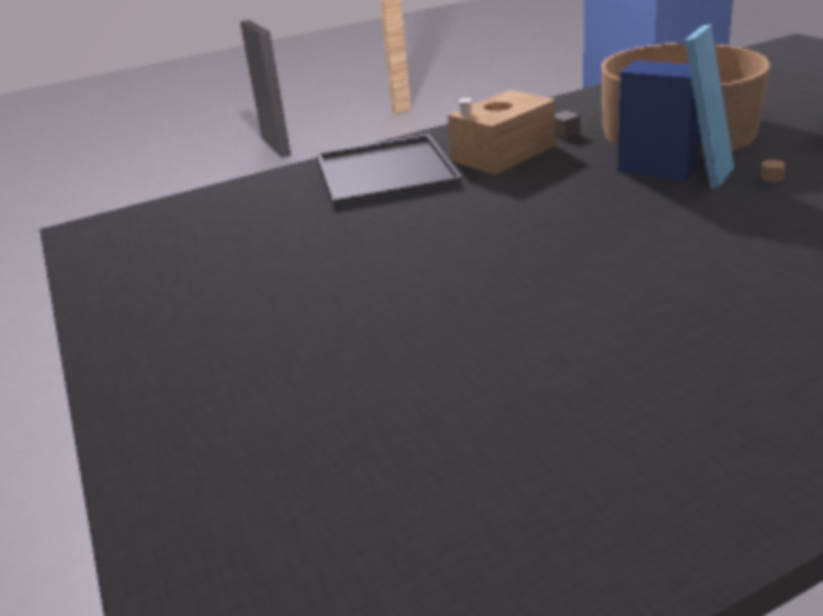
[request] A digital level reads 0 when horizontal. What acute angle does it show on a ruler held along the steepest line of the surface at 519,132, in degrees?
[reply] 90
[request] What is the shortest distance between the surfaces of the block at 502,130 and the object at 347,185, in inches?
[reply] 0.4
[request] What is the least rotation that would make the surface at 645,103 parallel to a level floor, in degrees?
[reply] 90
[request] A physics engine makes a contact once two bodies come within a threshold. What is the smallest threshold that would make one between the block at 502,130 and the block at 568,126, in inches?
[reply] 1.0
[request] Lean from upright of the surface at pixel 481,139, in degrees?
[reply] 0
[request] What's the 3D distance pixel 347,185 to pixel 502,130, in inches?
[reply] 9.1
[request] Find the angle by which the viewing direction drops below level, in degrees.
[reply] 32
